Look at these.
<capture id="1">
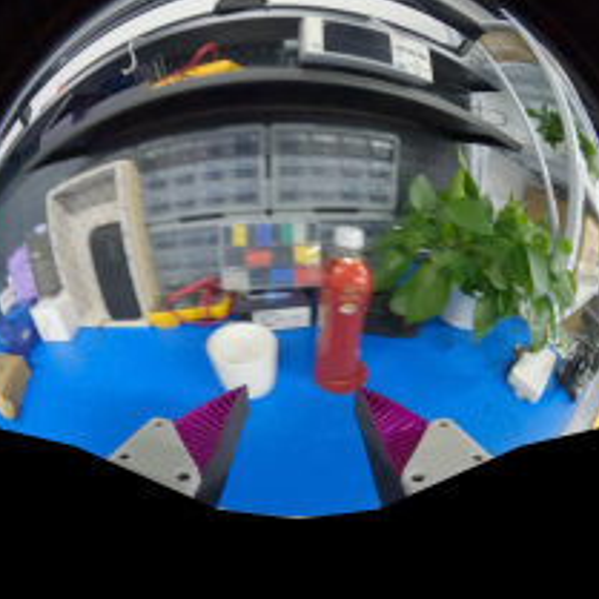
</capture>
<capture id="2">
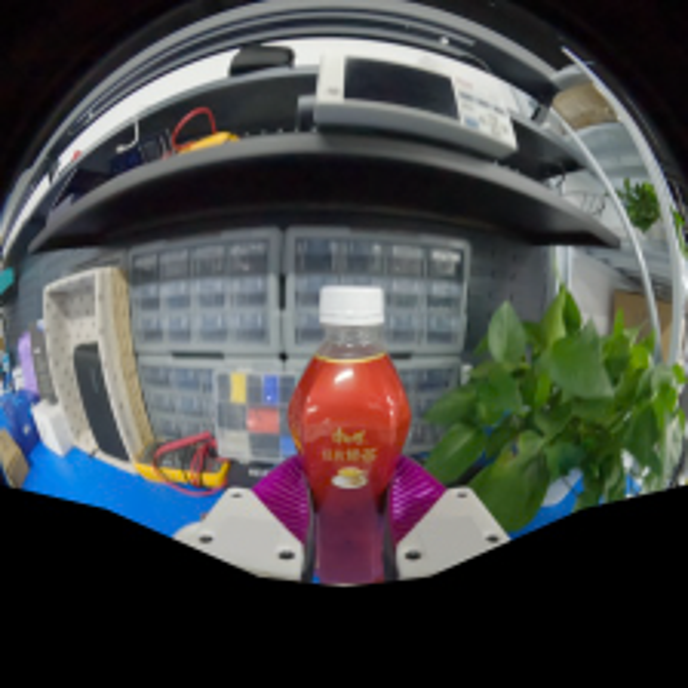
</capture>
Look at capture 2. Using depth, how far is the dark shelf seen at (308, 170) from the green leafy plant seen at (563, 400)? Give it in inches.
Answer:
15.5 inches
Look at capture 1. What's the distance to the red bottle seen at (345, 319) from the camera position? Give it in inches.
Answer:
11.3 inches
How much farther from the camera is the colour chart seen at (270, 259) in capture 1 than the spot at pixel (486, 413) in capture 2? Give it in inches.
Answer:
8.4 inches
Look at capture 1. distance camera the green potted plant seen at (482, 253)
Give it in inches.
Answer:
12.7 inches
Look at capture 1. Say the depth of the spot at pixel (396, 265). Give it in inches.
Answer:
15.9 inches
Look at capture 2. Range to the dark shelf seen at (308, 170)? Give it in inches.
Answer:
10.2 inches
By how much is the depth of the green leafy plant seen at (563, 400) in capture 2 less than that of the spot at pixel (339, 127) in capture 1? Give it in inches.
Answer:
7.6 inches
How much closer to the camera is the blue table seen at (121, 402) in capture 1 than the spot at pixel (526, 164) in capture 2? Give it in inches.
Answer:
5.1 inches
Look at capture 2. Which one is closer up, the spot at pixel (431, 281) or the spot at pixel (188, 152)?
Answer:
The spot at pixel (188, 152)
